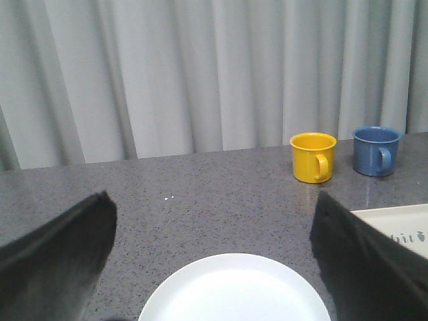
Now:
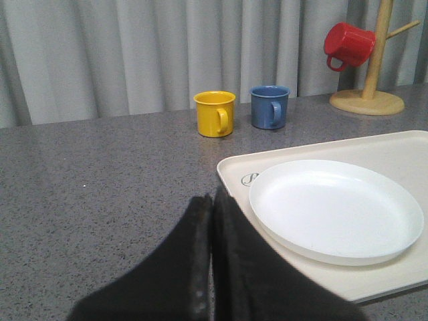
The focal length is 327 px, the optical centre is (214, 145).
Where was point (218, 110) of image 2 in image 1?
[317, 156]
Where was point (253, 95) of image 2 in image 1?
[356, 138]
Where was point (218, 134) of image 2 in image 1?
[316, 181]
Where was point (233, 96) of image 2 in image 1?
[334, 140]
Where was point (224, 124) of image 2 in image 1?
[323, 171]
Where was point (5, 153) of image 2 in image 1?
[115, 188]
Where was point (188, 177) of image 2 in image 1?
[286, 232]
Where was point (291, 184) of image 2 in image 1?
hidden
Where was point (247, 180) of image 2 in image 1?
hidden
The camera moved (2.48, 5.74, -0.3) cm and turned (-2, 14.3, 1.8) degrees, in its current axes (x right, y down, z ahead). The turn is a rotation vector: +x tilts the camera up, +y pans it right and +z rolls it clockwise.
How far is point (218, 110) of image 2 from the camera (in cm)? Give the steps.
Same point in image 1: (317, 156)
Lens distortion: small
Without the rotation = (317, 156) rotated by (2, -14.3, -1.8) degrees = (232, 142)
Shift in y = 142 − 110 = 32 px
Pixels from centre = 142 − 145 = -3 px
Depth = (focal length × move down − pixels from centre × move ahead) ÷ shift = (327 × 5.74 − (-3) × (-0.3)) ÷ 32 = (1876.98 − 0.9) ÷ 32 = 1876.08 ÷ 32 = 58.6 cm
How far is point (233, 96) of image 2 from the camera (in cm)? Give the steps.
Same point in image 1: (334, 140)
Lens distortion: small
Without the rotation = (334, 140) rotated by (2, -14.3, -1.8) degrees = (247, 127)
Shift in y = 127 − 96 = 31 px
Pixels from centre = 127 − 145 = -18 px
Depth = (focal length × move down − pixels from centre × move ahead) ÷ shift = (327 × 5.74 − (-18) × (-0.3)) ÷ 31 = (1876.98 − 5.4) ÷ 31 = 1871.58 ÷ 31 = 60.4 cm
